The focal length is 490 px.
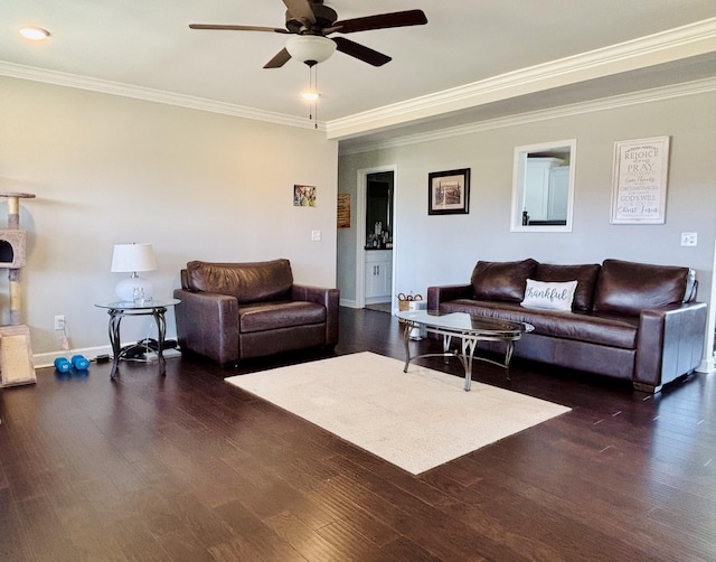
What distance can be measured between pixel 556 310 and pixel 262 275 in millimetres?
2791

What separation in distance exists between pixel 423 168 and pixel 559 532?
519 centimetres

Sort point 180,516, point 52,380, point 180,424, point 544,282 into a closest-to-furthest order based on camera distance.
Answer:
point 180,516 < point 180,424 < point 52,380 < point 544,282

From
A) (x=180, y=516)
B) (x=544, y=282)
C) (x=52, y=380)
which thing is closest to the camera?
(x=180, y=516)

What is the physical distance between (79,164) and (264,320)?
2081 mm

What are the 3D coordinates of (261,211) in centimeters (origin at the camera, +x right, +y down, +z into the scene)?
(-107, -77, 543)

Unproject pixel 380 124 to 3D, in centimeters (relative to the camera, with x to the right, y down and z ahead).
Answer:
(24, -166, 526)

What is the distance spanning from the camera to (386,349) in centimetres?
484

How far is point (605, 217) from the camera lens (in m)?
4.77

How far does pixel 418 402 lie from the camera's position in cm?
327

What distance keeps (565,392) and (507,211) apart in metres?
2.54

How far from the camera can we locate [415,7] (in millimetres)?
2857

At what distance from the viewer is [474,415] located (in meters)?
3.04

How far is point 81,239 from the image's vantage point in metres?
4.28

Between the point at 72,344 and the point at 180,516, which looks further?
the point at 72,344

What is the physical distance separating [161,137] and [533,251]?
3954 millimetres

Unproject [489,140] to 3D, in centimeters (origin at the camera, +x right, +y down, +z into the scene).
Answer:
(152, -162, 569)

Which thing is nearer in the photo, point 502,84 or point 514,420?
point 514,420

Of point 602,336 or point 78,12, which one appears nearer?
point 78,12

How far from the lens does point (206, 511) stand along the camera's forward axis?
6.49 feet

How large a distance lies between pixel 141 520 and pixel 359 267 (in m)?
5.81

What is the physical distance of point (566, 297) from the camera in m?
4.43

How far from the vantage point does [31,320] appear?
4109 millimetres
